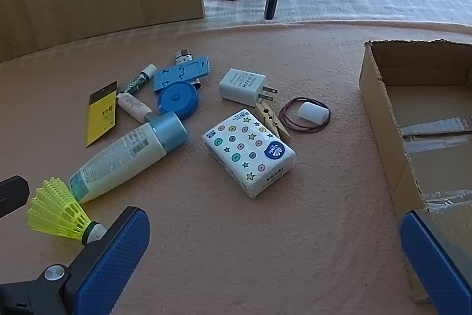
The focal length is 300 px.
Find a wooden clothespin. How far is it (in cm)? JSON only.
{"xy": [265, 114], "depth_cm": 31.8}
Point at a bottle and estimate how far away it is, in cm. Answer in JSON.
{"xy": [163, 133], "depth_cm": 28.6}
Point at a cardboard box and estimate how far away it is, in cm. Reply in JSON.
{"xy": [464, 149], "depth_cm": 28.1}
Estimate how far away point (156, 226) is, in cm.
24.9
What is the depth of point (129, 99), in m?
0.34
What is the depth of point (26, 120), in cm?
35.0
